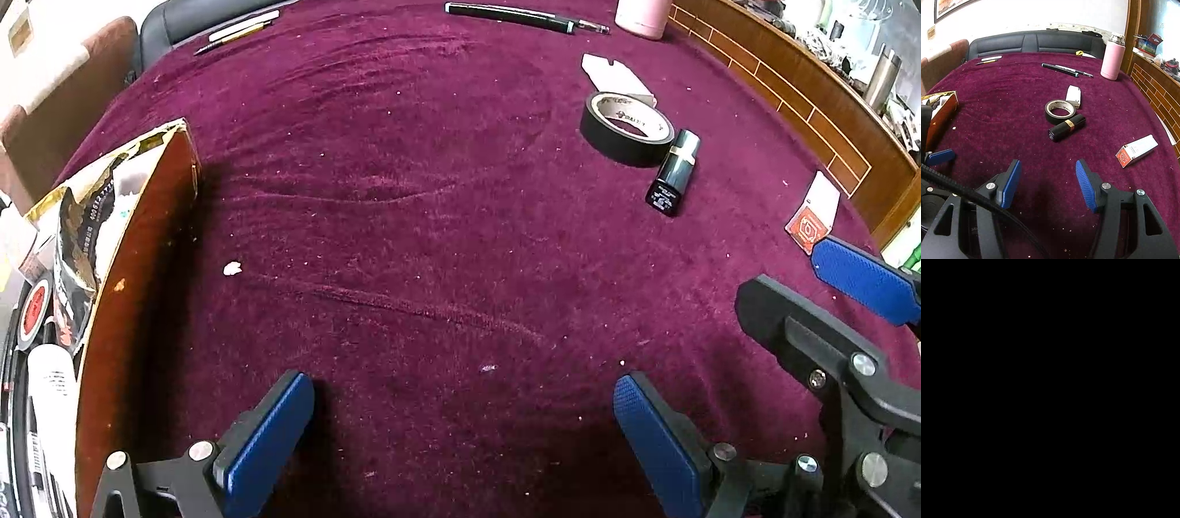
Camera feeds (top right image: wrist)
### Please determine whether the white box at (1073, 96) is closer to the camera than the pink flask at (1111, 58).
yes

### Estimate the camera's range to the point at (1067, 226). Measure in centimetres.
approx. 11.2 cm

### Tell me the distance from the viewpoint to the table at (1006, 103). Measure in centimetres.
approx. 26.0 cm

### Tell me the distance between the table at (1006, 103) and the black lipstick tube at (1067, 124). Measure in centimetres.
approx. 14.8 cm

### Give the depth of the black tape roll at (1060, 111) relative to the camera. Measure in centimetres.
approx. 24.5 cm

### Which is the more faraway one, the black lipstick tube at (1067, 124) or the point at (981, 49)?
the point at (981, 49)

